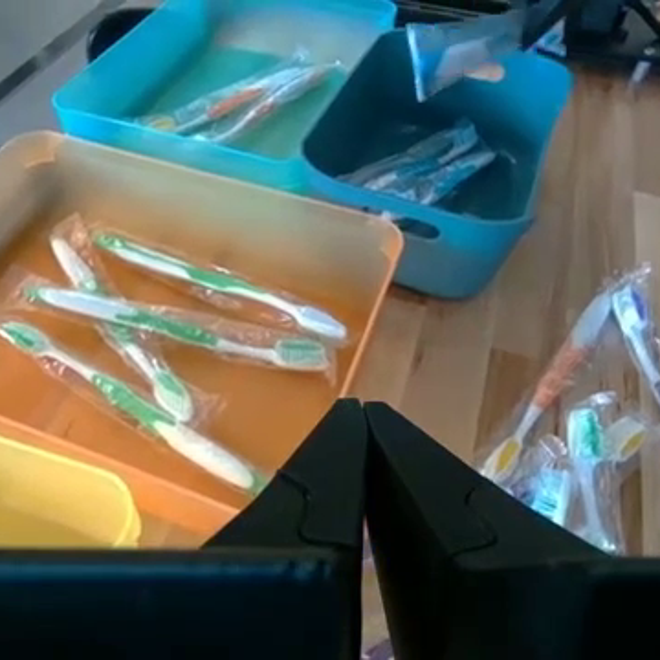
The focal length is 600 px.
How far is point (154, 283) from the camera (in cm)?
37.9
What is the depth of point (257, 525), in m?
0.063
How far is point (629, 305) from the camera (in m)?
0.368
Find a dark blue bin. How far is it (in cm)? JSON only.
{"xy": [462, 231], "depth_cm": 32.5}
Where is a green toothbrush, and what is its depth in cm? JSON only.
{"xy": [296, 354], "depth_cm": 33.9}
